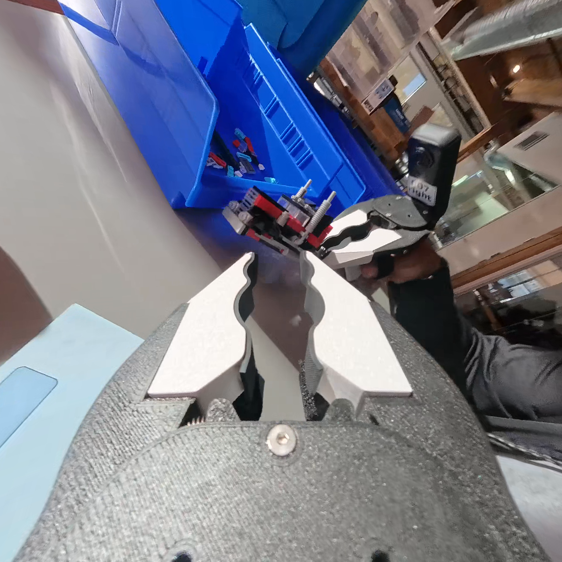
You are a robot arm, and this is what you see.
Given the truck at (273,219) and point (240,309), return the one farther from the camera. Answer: the truck at (273,219)
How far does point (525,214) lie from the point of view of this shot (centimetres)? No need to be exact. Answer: 393 centimetres
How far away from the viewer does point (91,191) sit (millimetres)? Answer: 170 millimetres
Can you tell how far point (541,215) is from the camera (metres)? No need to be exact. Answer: 3.72 metres
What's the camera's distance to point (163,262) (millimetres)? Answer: 181 millimetres
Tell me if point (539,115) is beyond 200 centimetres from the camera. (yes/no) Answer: yes
